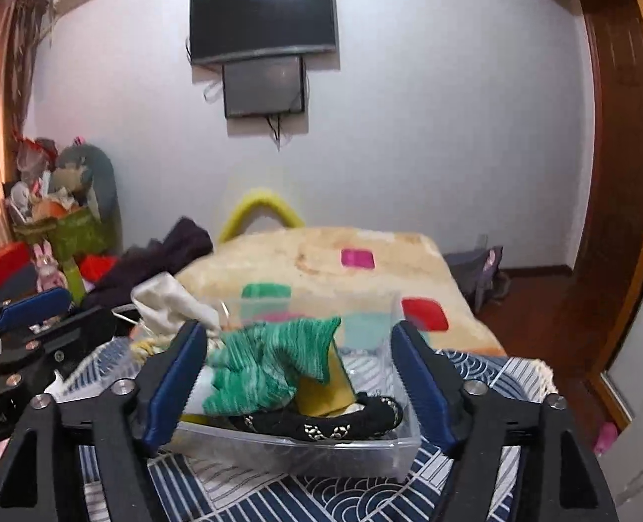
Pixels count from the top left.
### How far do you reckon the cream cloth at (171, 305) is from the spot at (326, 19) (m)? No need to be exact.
1.47 m

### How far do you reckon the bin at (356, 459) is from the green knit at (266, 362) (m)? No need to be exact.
0.09 m

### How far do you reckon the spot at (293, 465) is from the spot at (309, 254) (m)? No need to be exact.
0.63 m

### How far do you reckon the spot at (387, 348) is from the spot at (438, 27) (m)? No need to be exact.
1.64 m

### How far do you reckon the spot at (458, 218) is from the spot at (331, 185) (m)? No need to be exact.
0.75 m

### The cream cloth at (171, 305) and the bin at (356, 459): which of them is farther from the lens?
the cream cloth

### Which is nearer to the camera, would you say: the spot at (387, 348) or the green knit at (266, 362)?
the green knit at (266, 362)

